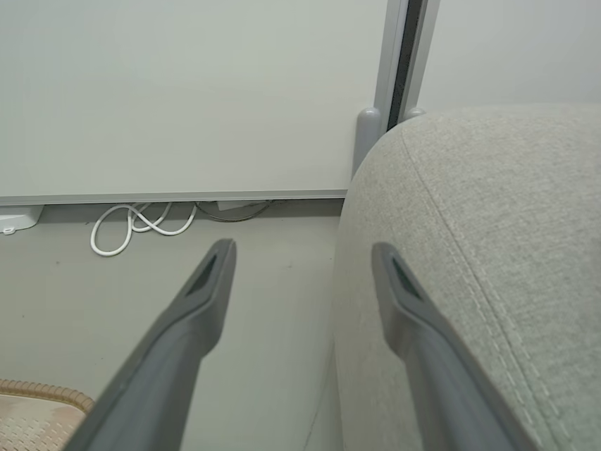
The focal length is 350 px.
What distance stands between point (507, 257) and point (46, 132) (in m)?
0.700

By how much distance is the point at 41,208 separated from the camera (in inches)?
29.44

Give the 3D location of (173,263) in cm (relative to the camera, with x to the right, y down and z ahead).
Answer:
(-23.4, 7.0, 63.5)

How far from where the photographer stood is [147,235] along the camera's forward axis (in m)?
0.694

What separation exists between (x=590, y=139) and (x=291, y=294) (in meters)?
0.454

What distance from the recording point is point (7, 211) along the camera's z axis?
69.3 cm

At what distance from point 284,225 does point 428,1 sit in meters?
0.452

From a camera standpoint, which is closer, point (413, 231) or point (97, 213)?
point (413, 231)

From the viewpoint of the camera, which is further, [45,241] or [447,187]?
[45,241]

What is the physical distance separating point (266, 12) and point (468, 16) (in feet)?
0.971

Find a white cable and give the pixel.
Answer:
[133, 226]

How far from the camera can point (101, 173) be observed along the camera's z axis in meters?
0.636

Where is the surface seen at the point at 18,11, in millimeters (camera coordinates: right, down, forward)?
(-394, -299, 472)

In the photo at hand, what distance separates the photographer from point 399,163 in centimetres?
25.6

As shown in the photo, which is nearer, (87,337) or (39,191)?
(87,337)

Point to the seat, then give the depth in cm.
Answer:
[492, 264], 15.2 cm

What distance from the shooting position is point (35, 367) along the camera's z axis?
18.49 inches

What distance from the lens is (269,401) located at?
1.444ft

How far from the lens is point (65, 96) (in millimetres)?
548
